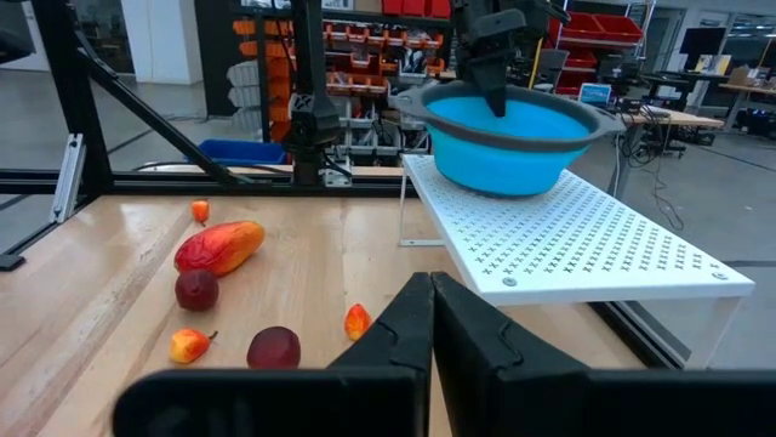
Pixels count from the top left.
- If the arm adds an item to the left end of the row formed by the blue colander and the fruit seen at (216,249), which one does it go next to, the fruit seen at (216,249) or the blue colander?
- The fruit
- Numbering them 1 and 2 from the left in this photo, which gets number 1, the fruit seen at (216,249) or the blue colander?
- The fruit
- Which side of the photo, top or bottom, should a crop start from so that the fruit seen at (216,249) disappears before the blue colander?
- Bottom
